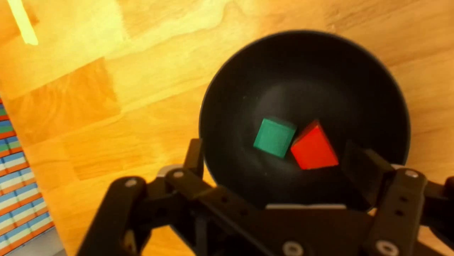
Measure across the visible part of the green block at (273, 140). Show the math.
Physical size ≈ 3.5 cm
Opposite edges: (268, 153), (281, 121)
Size in the image = √((281 - 268)² + (153 - 121)²) = 35 px
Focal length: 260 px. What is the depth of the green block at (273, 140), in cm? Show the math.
Distance = focal length · physical size / size in the image = 260 · 3.5 / 35 = 26.0 cm
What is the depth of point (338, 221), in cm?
8.9
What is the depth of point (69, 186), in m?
0.42
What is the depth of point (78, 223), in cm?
43.6
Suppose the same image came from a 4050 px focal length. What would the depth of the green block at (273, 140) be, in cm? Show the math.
Distance = focal length · physical size / size in the image = 4050 · 3.5 / 35 = 405.0 cm
